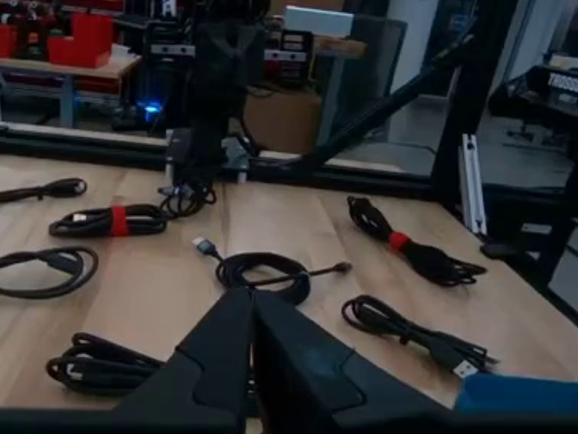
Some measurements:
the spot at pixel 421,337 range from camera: 0.414 m
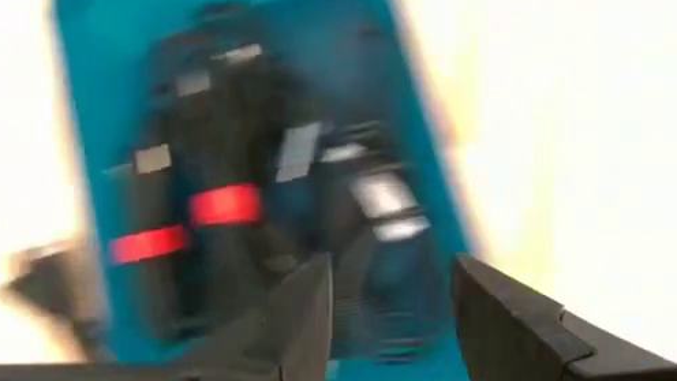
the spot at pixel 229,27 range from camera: 0.271 m
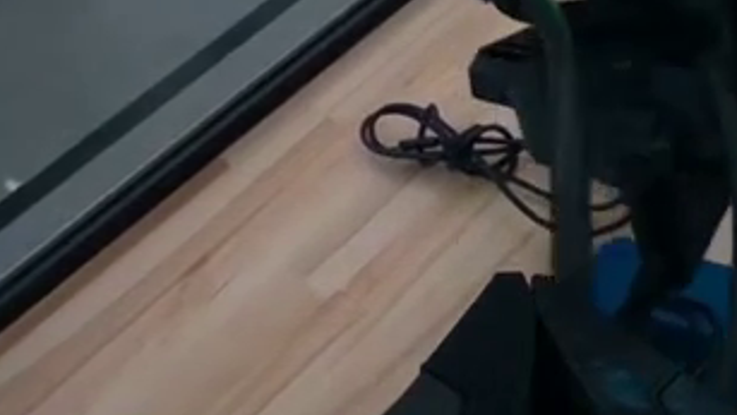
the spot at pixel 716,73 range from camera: 0.227 m
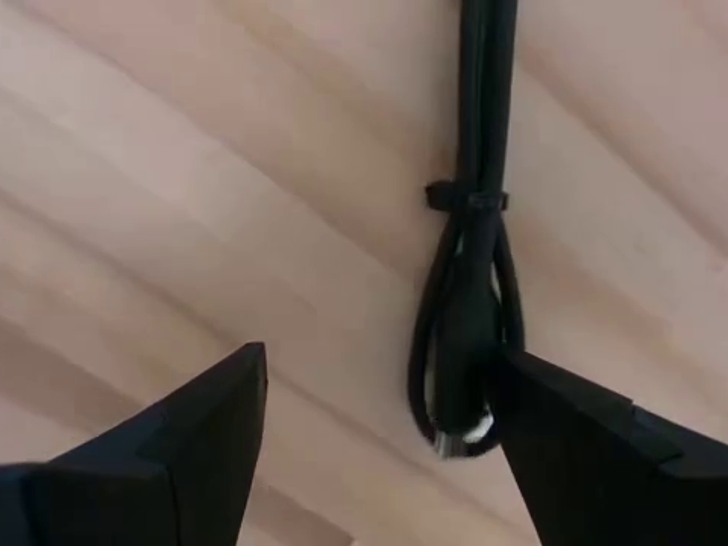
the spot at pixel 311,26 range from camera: 0.108 m
